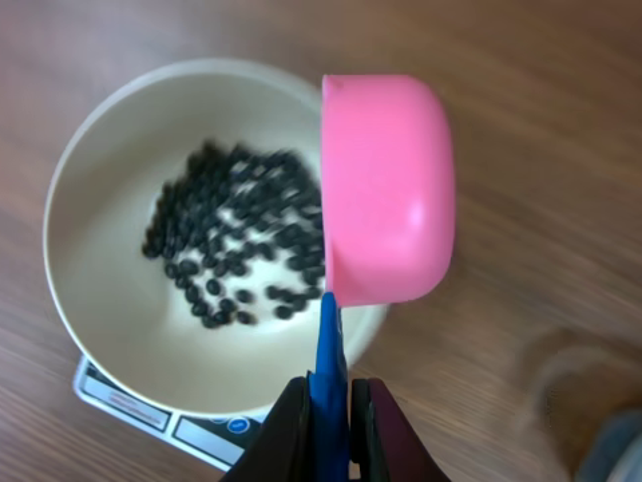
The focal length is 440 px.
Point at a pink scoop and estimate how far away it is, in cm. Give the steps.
Pixel: (387, 176)
Endpoints: (321, 190), (454, 190)
Size in pixels = 454 - 321 = 133 px
Physical size: about 3.4 cm
Distance = focal length * physical size / size in pixels = 440 * 3.4 / 133 = 11.2 cm
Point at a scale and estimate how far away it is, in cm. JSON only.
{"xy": [214, 439], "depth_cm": 29.5}
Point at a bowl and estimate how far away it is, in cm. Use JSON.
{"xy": [205, 372], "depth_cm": 23.9}
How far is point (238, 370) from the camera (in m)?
0.243
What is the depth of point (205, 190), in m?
0.262
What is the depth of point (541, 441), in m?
0.300
